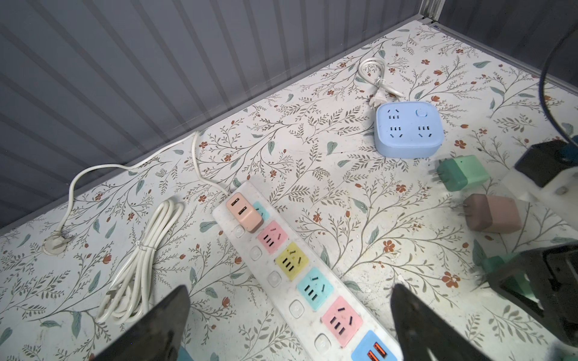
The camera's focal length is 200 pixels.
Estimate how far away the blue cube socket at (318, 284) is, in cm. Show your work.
True span: about 3.4 cm
Opposite edges: (305, 297), (326, 278)
Span in the image = sqrt((326 - 305)^2 + (297 - 278)^2) = 28 px
Depth = focal length * true span / span in the image = 200 * 3.4 / 28 = 24.3 cm
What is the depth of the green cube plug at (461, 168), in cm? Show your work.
True span: about 4.4 cm
Opposite edges: (459, 156), (466, 187)
Span in the image = sqrt((466 - 459)^2 + (187 - 156)^2) = 32 px
Depth = focal length * true span / span in the image = 200 * 4.4 / 32 = 27.5 cm
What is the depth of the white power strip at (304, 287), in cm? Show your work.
True span: about 7.7 cm
Opposite edges: (278, 311), (327, 266)
Span in the image = sqrt((327 - 278)^2 + (311 - 266)^2) = 67 px
Depth = focal length * true span / span in the image = 200 * 7.7 / 67 = 23.0 cm
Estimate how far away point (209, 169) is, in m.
0.409
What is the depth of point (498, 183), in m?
0.296
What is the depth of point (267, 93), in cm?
51.1
